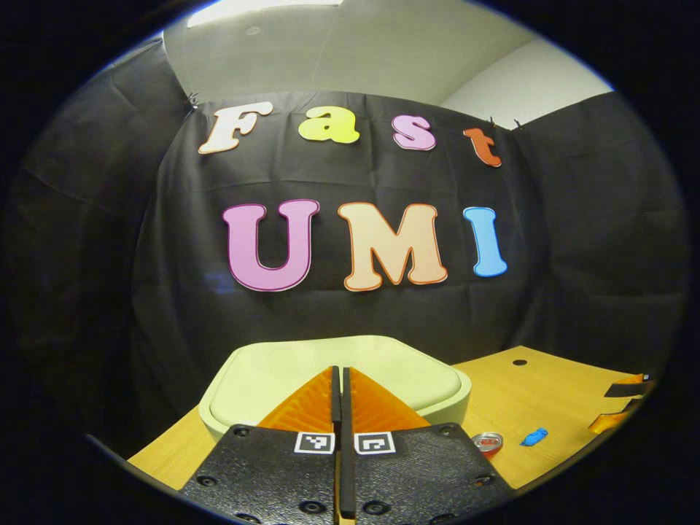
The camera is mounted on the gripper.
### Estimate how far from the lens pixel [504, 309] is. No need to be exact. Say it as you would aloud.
seventy-three centimetres

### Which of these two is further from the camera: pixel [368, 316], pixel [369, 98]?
pixel [369, 98]

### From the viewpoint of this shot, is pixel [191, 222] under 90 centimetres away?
yep

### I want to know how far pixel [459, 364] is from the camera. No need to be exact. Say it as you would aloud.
sixty-nine centimetres

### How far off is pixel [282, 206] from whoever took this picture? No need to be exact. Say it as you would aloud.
sixty-five centimetres

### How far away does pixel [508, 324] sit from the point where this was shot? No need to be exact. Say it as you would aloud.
seventy-three centimetres

